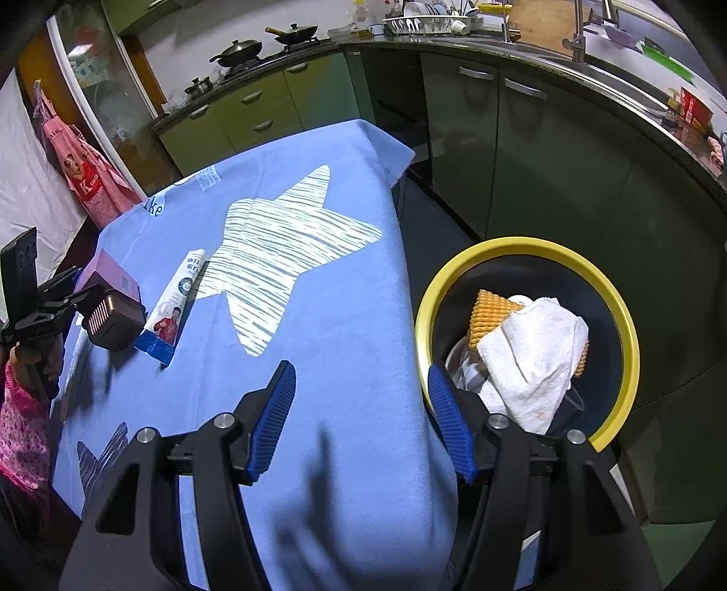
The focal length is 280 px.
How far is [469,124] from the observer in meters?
0.716

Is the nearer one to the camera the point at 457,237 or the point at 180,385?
the point at 180,385

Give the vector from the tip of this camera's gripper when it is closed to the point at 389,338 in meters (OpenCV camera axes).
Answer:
(0.018, -0.010, 0.055)

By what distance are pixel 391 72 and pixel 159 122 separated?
54.63 inches

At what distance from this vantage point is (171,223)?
0.354 meters

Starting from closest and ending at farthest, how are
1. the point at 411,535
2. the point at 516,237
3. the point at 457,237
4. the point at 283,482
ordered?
the point at 411,535 < the point at 283,482 < the point at 516,237 < the point at 457,237

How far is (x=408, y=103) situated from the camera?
98.6cm

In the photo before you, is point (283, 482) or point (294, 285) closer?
point (283, 482)

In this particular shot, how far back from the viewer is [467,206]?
3.311 ft

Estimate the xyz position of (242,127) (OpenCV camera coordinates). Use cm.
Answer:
(-73.0, -105.5, 138.5)

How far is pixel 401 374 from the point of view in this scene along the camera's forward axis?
0.553ft

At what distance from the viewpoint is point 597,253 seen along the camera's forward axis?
474 millimetres

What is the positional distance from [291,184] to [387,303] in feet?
0.691

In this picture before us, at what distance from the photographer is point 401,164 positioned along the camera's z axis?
40.8 cm

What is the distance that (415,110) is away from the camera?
38.45 inches

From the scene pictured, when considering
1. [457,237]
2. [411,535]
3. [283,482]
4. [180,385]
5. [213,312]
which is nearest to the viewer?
[411,535]

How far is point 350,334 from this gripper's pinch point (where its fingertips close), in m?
0.063

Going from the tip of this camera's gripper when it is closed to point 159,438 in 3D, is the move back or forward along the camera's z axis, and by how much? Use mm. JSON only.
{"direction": "back", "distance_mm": 72}

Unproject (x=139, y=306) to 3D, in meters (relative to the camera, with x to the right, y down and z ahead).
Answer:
(-0.249, 0.009, 0.242)

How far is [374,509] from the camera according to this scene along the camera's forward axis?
0.125 meters

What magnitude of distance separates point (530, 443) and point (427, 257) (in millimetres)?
1092

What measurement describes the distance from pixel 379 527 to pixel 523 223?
0.849 meters

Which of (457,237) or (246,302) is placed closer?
(246,302)

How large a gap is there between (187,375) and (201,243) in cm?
17.1

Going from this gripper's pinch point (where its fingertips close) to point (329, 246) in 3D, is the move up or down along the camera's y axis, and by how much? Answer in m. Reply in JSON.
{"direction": "up", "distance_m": 0.082}

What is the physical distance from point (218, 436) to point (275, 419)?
0.074 ft

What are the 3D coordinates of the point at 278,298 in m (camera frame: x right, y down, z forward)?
(-0.067, 0.001, 0.222)
